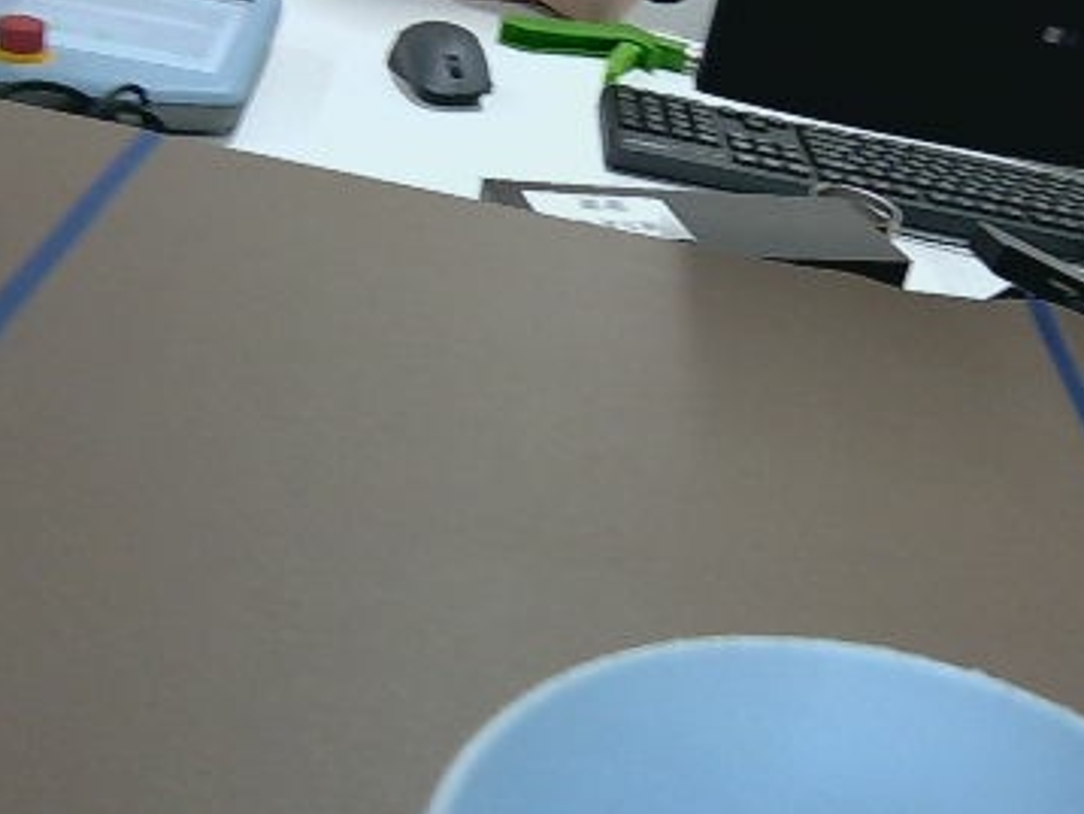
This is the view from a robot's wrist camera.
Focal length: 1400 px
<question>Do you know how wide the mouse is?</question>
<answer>I'd say 6.9 cm.</answer>
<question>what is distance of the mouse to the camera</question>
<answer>The depth is 98.5 cm.</answer>
